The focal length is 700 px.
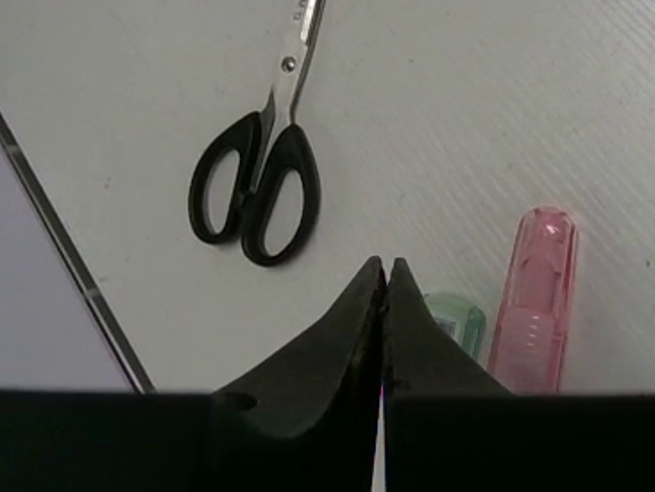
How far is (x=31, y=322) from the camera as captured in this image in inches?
15.50

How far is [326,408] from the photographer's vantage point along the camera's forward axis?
0.249 feet

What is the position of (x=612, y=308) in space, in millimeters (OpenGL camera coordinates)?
(102, -23, -242)

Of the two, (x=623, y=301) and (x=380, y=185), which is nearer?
(x=623, y=301)

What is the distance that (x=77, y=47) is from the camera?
37.3cm

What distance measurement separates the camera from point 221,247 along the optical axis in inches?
13.00

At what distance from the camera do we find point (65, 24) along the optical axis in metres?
0.377

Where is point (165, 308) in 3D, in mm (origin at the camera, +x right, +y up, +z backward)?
(-76, -29, -348)

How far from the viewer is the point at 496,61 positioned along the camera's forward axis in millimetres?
260

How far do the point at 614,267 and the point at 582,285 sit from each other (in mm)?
13

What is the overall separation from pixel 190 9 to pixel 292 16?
6.0 cm

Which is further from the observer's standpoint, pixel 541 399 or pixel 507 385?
pixel 507 385

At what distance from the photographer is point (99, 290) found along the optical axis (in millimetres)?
372

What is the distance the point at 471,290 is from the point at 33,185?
250 millimetres

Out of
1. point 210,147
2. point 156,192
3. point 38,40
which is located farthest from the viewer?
point 38,40

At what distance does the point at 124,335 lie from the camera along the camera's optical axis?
1.195 feet

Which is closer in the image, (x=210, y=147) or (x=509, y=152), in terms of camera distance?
(x=509, y=152)

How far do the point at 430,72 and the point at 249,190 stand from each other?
0.096 meters

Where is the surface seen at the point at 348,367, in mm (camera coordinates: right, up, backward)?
(3, -15, -91)

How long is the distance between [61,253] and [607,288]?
27.5 centimetres

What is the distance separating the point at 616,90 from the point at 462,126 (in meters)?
0.060

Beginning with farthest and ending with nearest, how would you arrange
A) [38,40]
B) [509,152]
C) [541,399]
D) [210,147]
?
1. [38,40]
2. [210,147]
3. [509,152]
4. [541,399]

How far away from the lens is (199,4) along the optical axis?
0.331 m
